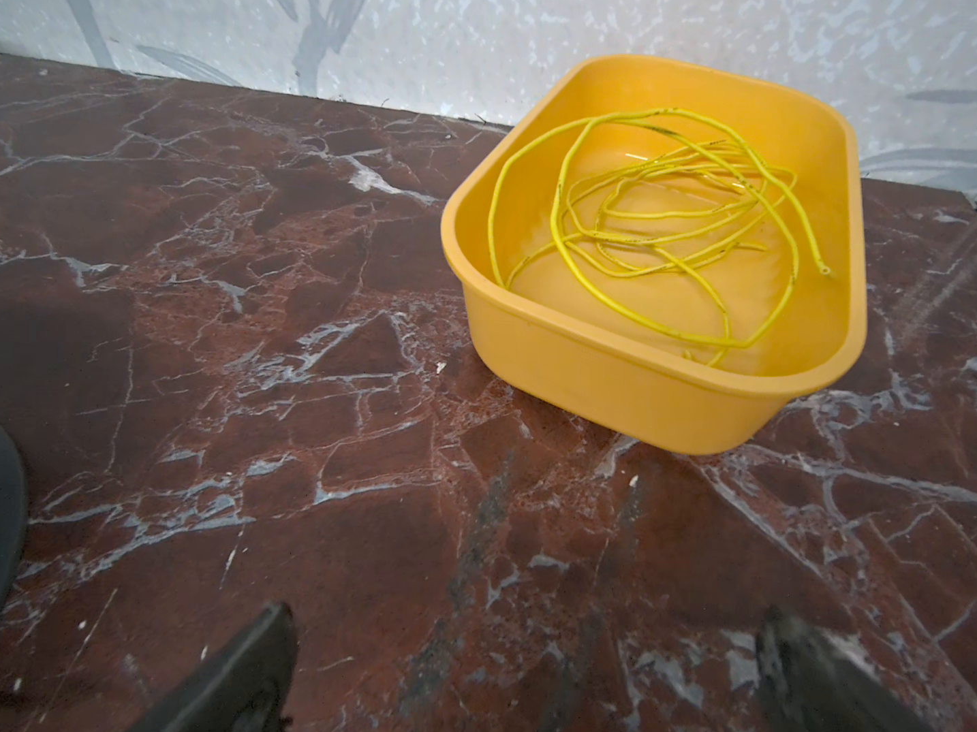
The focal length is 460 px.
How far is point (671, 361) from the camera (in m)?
0.149
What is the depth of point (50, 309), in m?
0.235
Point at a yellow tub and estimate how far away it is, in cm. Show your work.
Location: (548, 336)
Opposite edges: (448, 202), (865, 301)
Size in pixels = sqrt((865 - 448)^2 + (301 - 202)^2) = 429 px
Actual size ≈ 16.5 cm
Depth = focal length * actual size / size in pixels = 460 * 16.5 / 429 = 17.7 cm
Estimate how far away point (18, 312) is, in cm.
23.3
